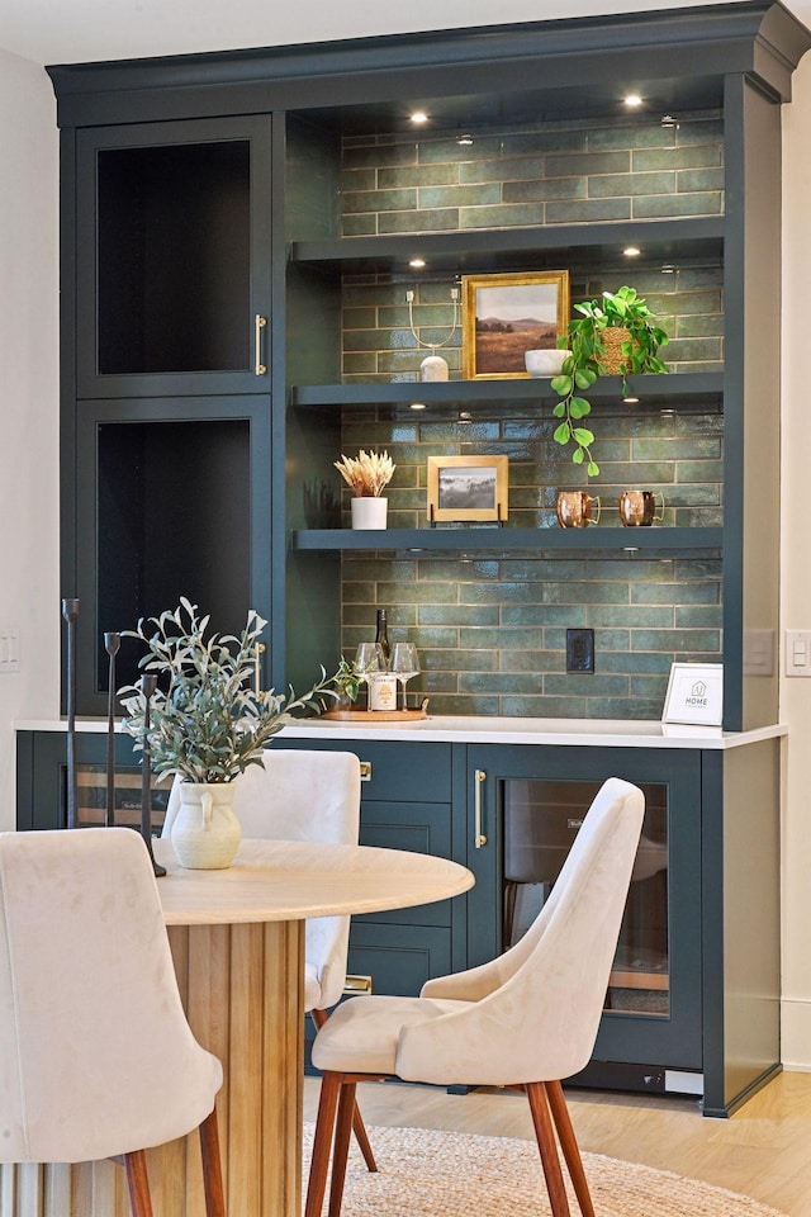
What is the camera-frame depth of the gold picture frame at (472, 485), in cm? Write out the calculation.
Opposite edges: (426, 489), (508, 489)
Real size across the line of sight ≈ 22.8 cm
Size in the image = 508 − 426 = 82 px
Focal length ≈ 1630 px
Distance = focal length × real size / size in the image = 1630 × 22.8 / 82 = 453.2 cm
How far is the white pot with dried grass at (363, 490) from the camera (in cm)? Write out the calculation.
Opposite edges: (363, 450), (363, 531)
Real size across the line of sight ≈ 22.4 cm
Size in the image = 531 − 450 = 81 px
Distance = focal length × real size / size in the image = 1630 × 22.4 / 81 = 450.8 cm
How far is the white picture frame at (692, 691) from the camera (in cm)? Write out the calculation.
Opposite edges: (692, 662), (692, 726)
Real size across the line of sight ≈ 16.4 cm
Size in the image = 726 − 662 = 64 px
Distance = focal length × real size / size in the image = 1630 × 16.4 / 64 = 417.7 cm
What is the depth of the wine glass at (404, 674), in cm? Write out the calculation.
Opposite edges: (397, 642), (405, 711)
Real size across the line of sight ≈ 19.2 cm
Size in the image = √((405 − 397)² + (711 − 642)²) = 69 px
Distance = focal length × real size / size in the image = 1630 × 19.2 / 69 = 453.6 cm
